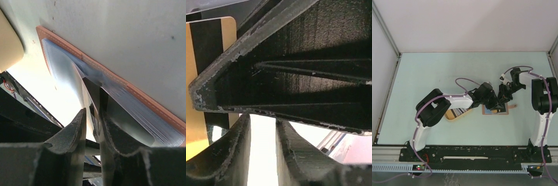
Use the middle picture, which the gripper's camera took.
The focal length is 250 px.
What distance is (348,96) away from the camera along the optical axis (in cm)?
10.6

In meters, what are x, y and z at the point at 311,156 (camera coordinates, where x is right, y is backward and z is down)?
(0.011, -0.084, 0.021)

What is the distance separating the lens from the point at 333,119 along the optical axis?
0.103m

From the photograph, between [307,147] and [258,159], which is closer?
[307,147]

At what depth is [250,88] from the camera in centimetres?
10.5

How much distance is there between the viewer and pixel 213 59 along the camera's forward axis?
0.109 meters

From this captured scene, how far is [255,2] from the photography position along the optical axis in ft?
0.476

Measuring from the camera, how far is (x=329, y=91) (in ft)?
0.346

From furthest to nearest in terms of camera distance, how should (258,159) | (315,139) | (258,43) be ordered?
(315,139) → (258,159) → (258,43)

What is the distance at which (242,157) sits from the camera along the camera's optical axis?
0.310ft

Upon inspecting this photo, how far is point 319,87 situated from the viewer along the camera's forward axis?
10.5 centimetres

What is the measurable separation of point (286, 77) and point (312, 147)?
0.029 metres

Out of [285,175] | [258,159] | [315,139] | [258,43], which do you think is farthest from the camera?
[315,139]

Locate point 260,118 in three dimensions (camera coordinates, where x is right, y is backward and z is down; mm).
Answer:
(-17, -222, 23)

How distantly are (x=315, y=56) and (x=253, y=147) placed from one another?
158 mm

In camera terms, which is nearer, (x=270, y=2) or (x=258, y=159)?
(x=270, y=2)

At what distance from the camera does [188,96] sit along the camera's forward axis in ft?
0.375

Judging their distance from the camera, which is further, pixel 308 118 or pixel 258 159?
pixel 258 159

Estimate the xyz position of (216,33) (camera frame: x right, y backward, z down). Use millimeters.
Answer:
(-26, -103, -25)

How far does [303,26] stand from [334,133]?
41.6 cm

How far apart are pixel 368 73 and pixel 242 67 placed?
1.88 inches
